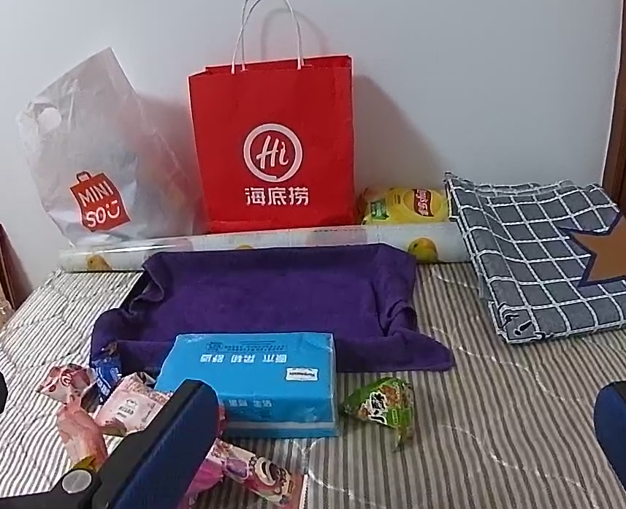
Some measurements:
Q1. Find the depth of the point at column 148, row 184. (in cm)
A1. 63.0 centimetres

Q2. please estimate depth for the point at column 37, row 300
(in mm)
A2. 608 millimetres

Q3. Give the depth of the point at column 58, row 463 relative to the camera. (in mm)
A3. 345 millimetres

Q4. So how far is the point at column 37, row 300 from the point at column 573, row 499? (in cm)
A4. 72.7 centimetres

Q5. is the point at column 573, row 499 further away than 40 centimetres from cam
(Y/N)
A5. N

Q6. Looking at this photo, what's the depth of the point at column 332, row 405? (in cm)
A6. 34.5 centimetres

